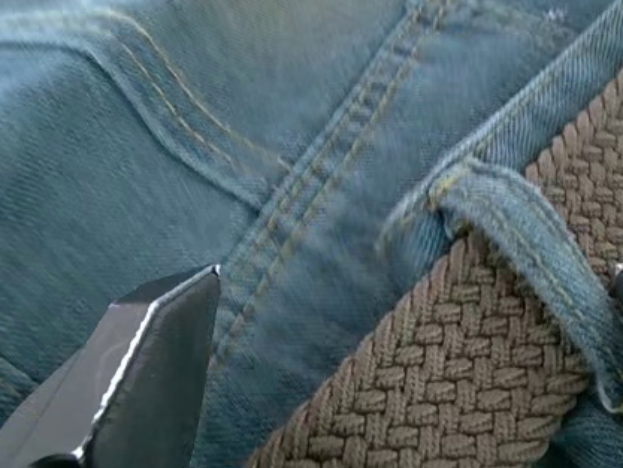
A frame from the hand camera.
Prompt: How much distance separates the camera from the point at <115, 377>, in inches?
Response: I'd say 2.6 in.

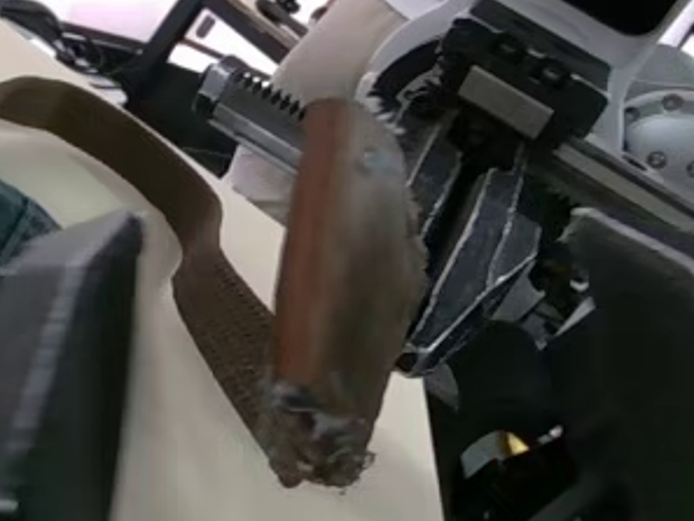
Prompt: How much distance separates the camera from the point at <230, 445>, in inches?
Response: I'd say 13.7 in.

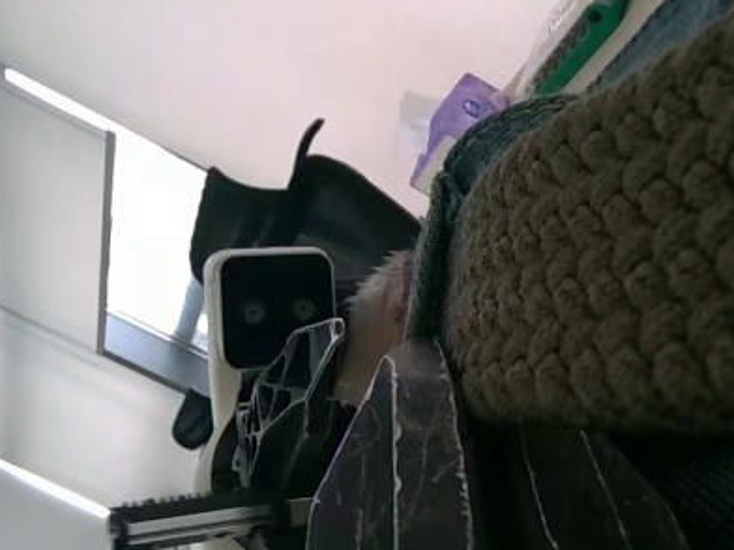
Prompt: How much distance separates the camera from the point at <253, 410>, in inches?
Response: I'd say 8.4 in.

